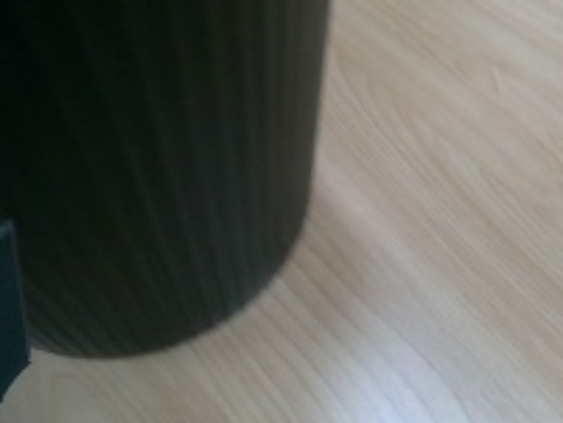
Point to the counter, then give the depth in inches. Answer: (539, 191), 13 inches
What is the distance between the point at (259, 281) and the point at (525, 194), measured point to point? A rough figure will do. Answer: Straight line: 6 inches.
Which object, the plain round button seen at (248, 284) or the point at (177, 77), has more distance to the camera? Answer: I can't find the plain round button in this picture.
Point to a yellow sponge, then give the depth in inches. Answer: I can't find the yellow sponge in this picture.
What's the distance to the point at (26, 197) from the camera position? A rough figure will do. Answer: 6 inches.
